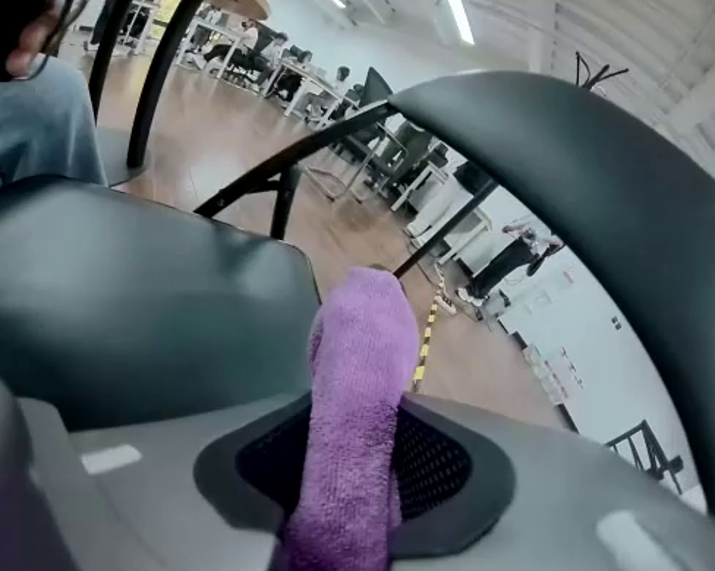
What's the range from the camera to the rolled cloth at pixel 361,409, in metres?
=> 0.08
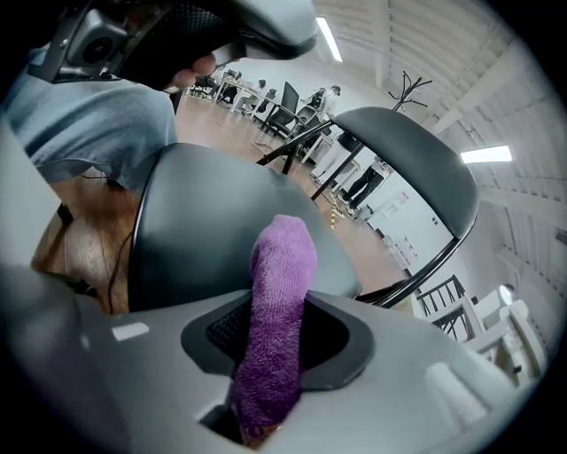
What's the range from the camera to pixel 259,224, in metres?
=> 0.19
